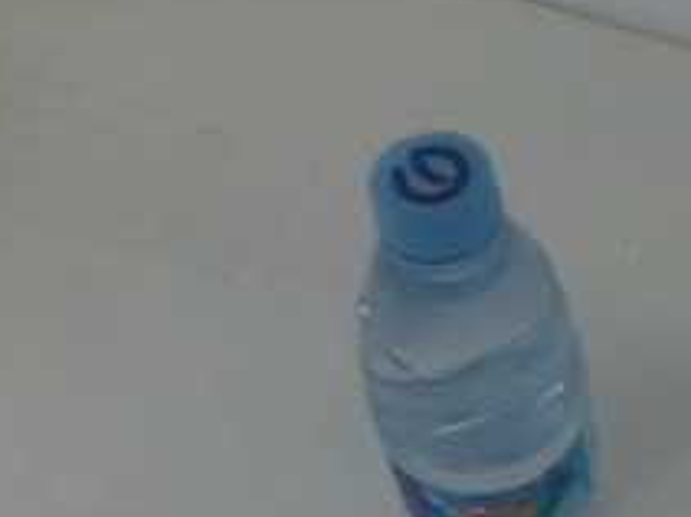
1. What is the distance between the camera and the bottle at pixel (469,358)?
roughly 39.2 centimeters
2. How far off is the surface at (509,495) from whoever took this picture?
roughly 42.9 centimeters
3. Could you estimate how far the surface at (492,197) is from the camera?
roughly 37.3 centimeters
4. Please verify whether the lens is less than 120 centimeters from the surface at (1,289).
yes
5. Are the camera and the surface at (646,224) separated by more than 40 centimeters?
yes
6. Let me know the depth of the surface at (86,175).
roughly 61.6 centimeters
